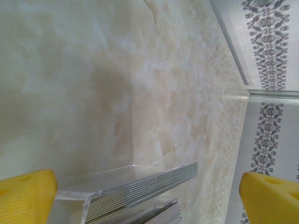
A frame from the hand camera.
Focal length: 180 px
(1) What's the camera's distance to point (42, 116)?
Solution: 12.0 centimetres.
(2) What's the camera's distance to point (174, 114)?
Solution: 25.5 centimetres.
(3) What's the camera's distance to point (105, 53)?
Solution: 15.3 centimetres.
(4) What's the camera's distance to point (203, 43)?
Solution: 30.3 centimetres.
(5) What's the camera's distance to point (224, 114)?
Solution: 44.8 centimetres.
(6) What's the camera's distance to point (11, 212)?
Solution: 6.5 centimetres.
